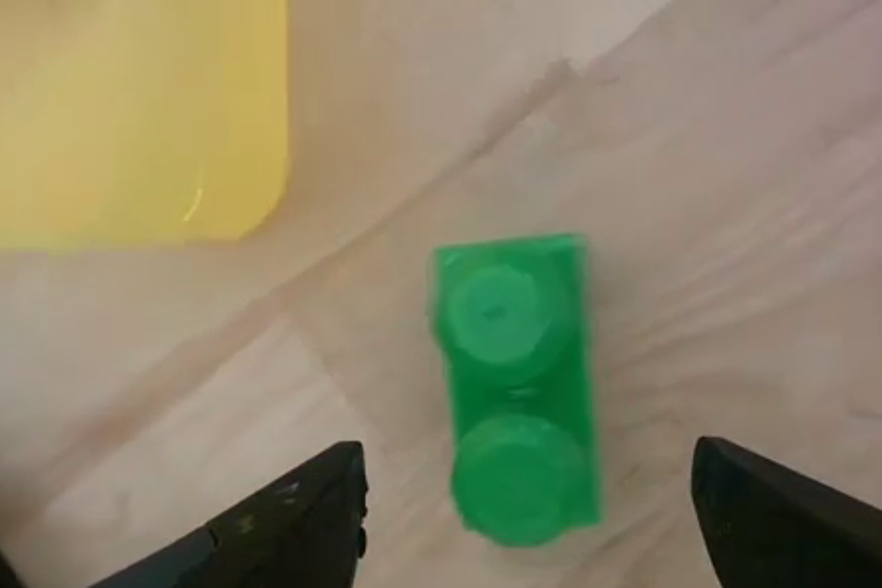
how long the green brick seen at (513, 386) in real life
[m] 0.058m or so.
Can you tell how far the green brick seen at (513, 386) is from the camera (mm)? About 125mm from the camera.
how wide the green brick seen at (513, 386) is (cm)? 3.0cm
